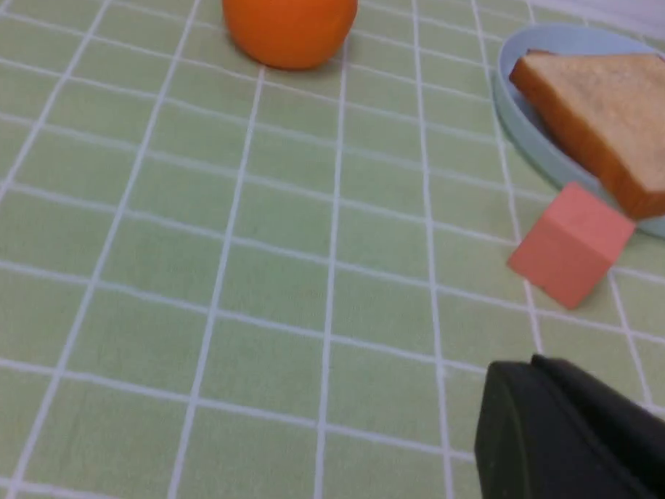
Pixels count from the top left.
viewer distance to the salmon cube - 11.2 in
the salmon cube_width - 1.4 in
